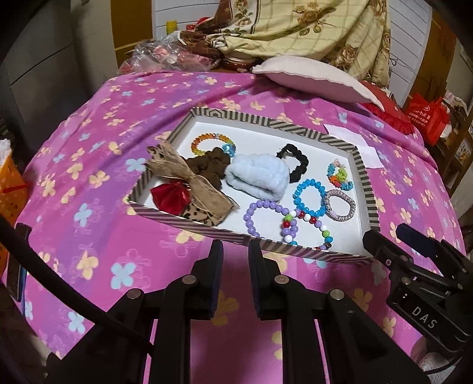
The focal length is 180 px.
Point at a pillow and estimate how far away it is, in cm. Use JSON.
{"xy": [312, 76], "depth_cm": 36.8}
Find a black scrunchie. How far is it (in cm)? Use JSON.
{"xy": [301, 169], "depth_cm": 27.4}
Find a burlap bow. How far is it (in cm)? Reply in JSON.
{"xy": [166, 163], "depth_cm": 19.9}
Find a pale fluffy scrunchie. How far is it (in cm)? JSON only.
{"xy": [260, 175], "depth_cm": 22.9}
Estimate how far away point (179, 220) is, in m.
0.19
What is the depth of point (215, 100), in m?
0.40
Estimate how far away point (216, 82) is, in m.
0.49
